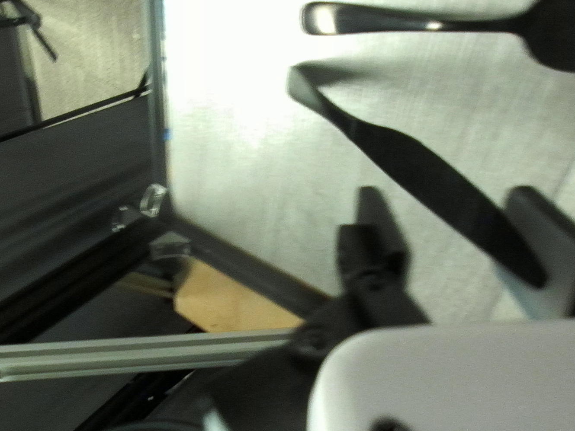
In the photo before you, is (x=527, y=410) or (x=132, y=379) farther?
(x=132, y=379)

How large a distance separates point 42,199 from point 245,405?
1193 millimetres

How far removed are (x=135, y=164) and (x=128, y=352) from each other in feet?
3.41

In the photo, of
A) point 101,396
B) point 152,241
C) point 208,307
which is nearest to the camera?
point 152,241

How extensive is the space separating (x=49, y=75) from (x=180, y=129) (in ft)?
7.25

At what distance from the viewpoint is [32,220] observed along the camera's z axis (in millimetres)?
1065

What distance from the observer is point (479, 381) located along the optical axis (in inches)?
2.99

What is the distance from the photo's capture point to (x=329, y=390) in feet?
0.25

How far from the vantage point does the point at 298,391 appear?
10.0 centimetres

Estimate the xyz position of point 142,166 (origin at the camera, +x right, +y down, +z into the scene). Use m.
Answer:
(-0.413, -0.141, 1.314)

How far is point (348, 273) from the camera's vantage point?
12.6 cm

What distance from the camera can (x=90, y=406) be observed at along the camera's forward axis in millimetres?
754

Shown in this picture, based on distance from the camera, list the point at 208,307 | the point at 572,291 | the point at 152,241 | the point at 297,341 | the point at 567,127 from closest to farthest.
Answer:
the point at 297,341 → the point at 572,291 → the point at 567,127 → the point at 152,241 → the point at 208,307

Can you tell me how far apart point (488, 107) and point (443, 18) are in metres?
0.06

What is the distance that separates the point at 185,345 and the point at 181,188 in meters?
0.16

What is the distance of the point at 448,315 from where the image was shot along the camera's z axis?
0.35 meters

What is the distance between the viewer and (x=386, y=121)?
30.8cm

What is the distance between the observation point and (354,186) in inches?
13.55

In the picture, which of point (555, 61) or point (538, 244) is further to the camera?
point (555, 61)

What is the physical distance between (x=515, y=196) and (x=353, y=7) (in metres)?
0.18

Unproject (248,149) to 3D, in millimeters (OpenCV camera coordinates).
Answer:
(-32, -55, 388)

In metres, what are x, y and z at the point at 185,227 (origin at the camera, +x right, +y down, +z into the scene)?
(-0.106, 0.012, 0.477)

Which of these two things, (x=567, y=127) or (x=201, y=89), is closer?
(x=567, y=127)
